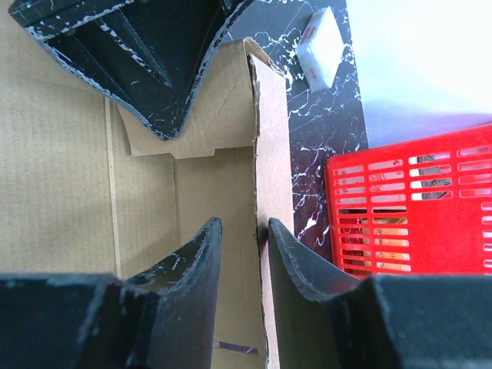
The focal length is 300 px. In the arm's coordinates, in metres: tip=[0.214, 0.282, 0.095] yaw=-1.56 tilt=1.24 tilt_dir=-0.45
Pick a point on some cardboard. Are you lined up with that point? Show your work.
Cardboard: at (88, 207)
Going straight down, the gripper lands at: (245, 226)
Gap right in the image: about -0.039 m
Gap up in the image: about 0.011 m
Image right, in the arm's axes = (cos(yaw), sin(yaw)) = (cos(-1.56), sin(-1.56)) = (0.011, -1.000)
Image up, in the arm's axes = (-sin(yaw), cos(yaw)) = (1.000, 0.011)
Move = gap right * image right + gap up * image up = -0.039 * (0.011, -1.000) + 0.011 * (1.000, 0.011) = (0.011, 0.039) m
Goal = tip + move = (0.214, 0.282) + (0.011, 0.039) = (0.225, 0.321) m
Length of the move = sqrt(0.011^2 + 0.039^2) = 0.041 m
Lined up (within 0.02 m)? 0.041 >= 0.02, so no
